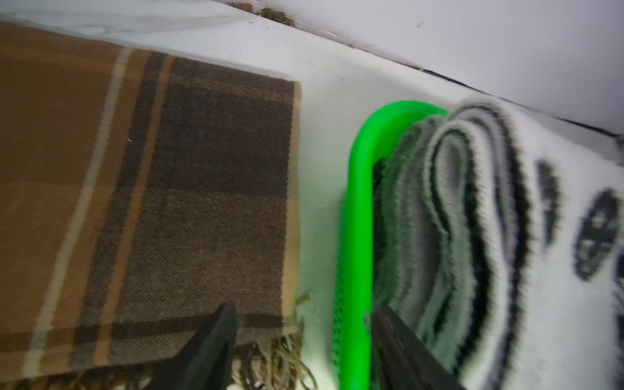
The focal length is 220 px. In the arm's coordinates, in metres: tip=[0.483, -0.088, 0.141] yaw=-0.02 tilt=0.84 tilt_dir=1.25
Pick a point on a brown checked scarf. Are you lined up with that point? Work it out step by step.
Brown checked scarf: pixel (150, 224)
Where the gripper would land, going straight down: (279, 297)
Error right in the picture: about -0.090 m
Error up in the picture: about 0.047 m
Picture right, in the arm's axes = (cos(yaw), sin(yaw)) = (cos(-0.02), sin(-0.02)) = (1.000, -0.020)
Picture up, in the arm's axes = (-sin(yaw), cos(yaw)) = (0.020, 1.000)
Move = error right * picture right + error up * picture up = -0.090 * (1.000, -0.020) + 0.047 * (0.020, 1.000) = (-0.089, 0.049) m
Goal = tip + move = (0.483, -0.088) + (-0.089, 0.049) = (0.394, -0.039) m
Distance to move = sqrt((-0.089)^2 + 0.049^2) = 0.102 m
Lined up (within 0.02 m)? 0.102 >= 0.02, so no
